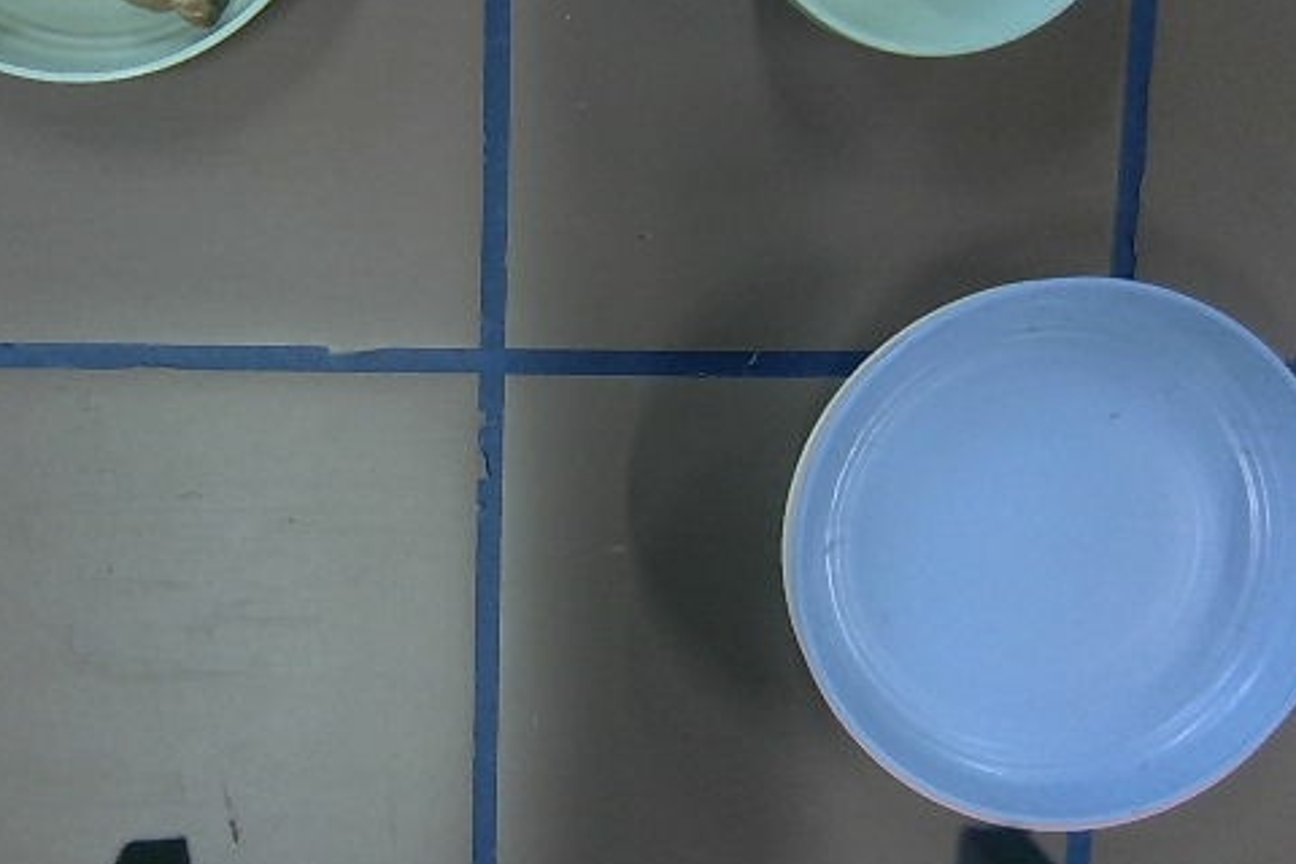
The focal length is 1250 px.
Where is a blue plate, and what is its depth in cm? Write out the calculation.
Position in the image: (1059, 500)
Edges: (1054, 282), (1054, 827)
Size in the image = 827 − 282 = 545 px
Actual size ≈ 20.4 cm
Distance from the camera = focal length × actual size ÷ size in the image = 1250 × 20.4 ÷ 545 = 46.8 cm
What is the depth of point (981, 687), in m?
0.50
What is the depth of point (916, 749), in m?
0.49
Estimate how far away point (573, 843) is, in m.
0.52
